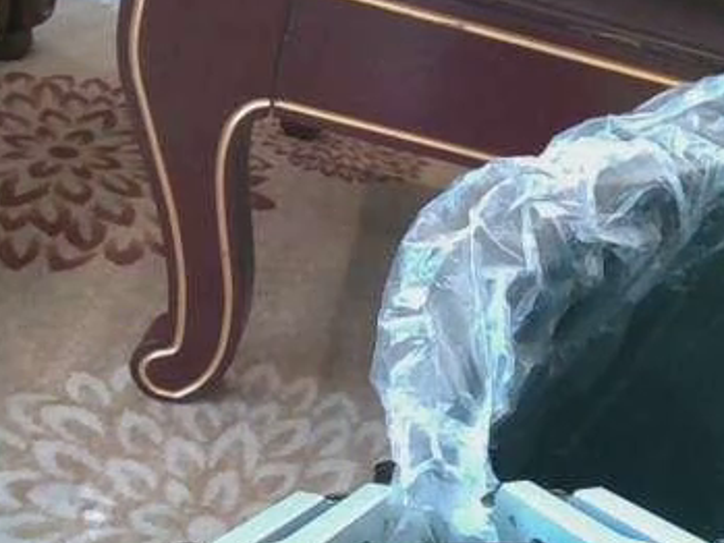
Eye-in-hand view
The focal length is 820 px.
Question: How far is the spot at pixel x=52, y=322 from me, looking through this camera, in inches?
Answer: Close to 33.3 inches.

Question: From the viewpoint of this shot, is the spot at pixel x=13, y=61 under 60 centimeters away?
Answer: No

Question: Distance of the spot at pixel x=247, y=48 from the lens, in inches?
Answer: The depth is 23.8 inches.

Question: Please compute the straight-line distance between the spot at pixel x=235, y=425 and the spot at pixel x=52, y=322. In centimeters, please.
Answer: They're about 23.0 centimeters apart.

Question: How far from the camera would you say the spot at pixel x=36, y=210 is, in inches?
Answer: About 40.1 inches from the camera.

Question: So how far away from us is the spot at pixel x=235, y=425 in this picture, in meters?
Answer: That's 0.775 meters.

